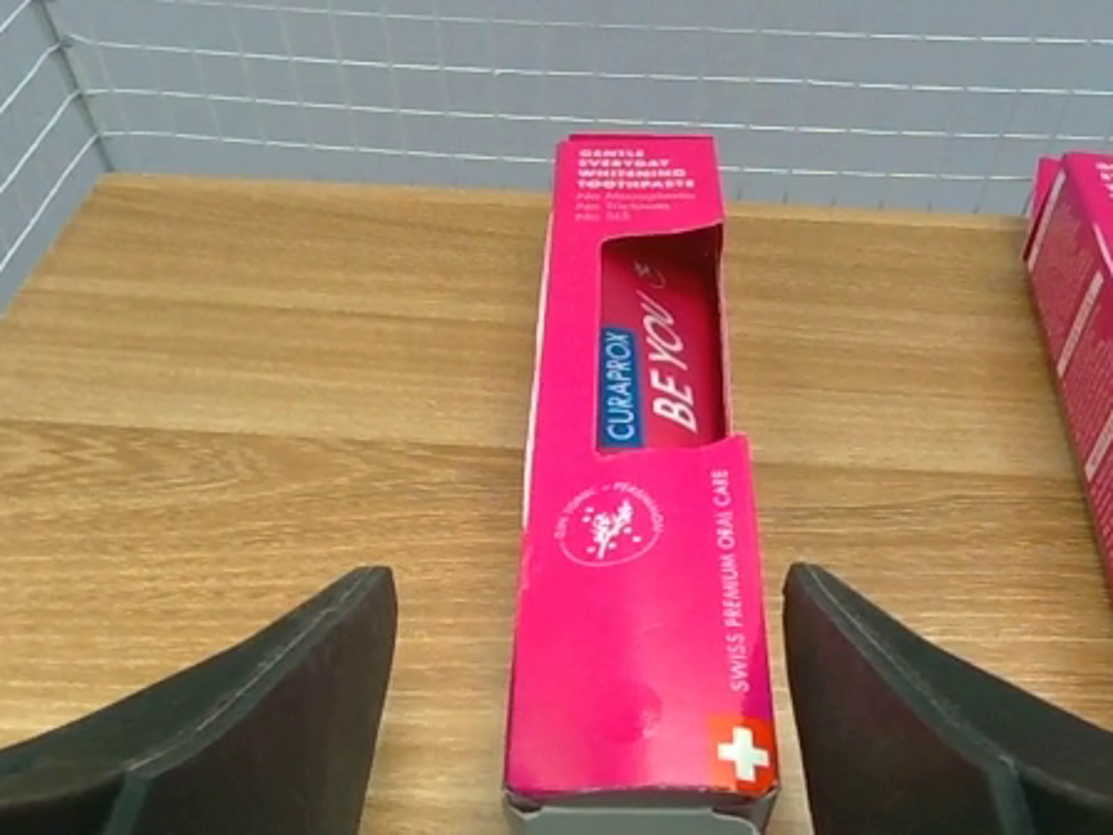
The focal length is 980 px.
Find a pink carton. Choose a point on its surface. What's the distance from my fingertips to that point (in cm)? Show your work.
Where the fingertips would meet: pixel (585, 589), depth ≈ 14.9 cm
Pink carton: pixel (639, 724), depth ≈ 12.5 cm
Forward = object depth - fingertip depth = 12.5 - 14.9 = -2.4 cm
Right of the fingertips ≈ 0.7 cm
Down from the fingertips ≈ 1.4 cm
Distance = √(forward² + right² + down²) = √((-2.4)² + 0.7² + 1.4²) = 2.9 cm
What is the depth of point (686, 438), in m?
0.17
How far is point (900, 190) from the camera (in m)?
0.26
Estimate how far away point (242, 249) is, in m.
0.25
